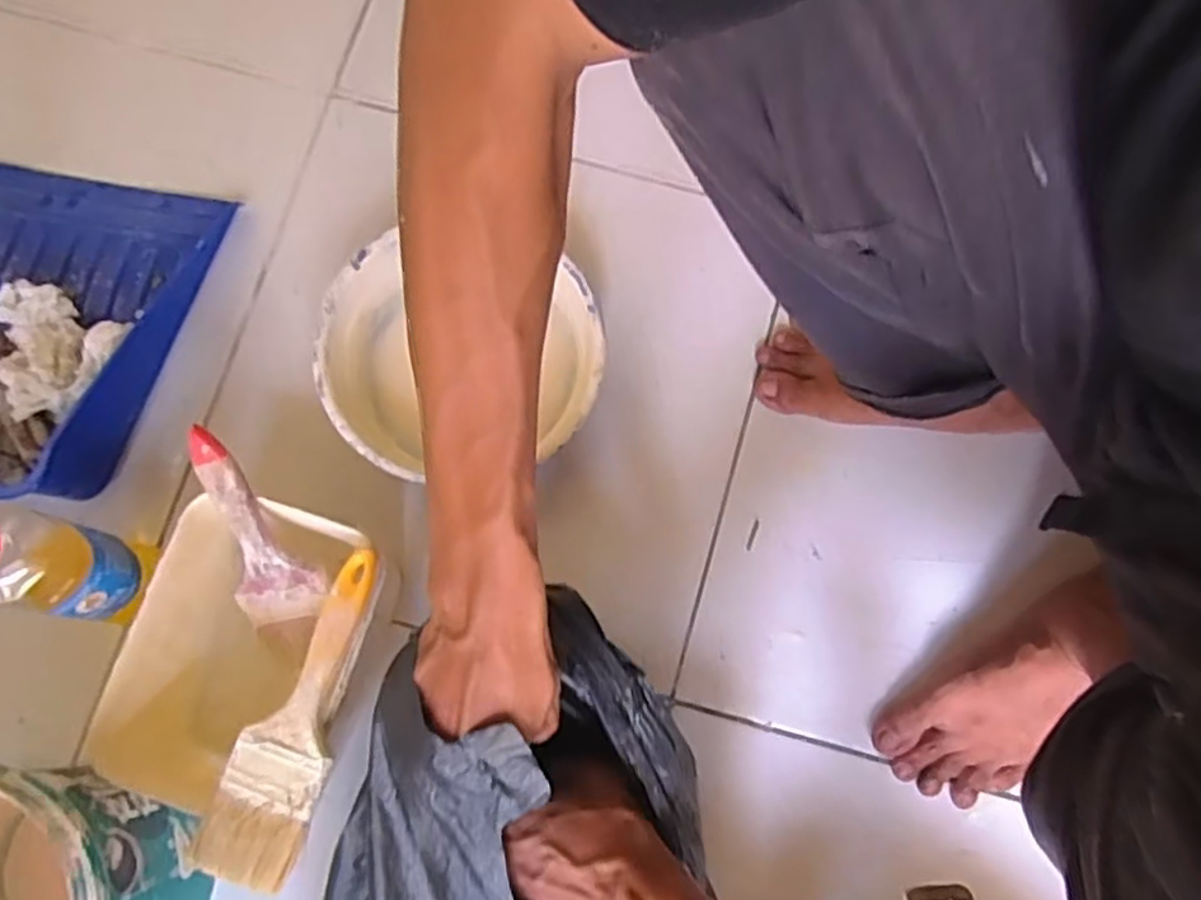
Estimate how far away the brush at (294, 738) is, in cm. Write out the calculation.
Opposite edges: (371, 547), (229, 882)
Actual span across the view ≈ 22.3 cm
Apparent span = √((371 - 229)² + (882 - 547)²) = 364 px
Focal length ≈ 800 px
Distance from the camera = focal length × actual span / apparent span = 800 × 22.3 / 364 = 49.0 cm
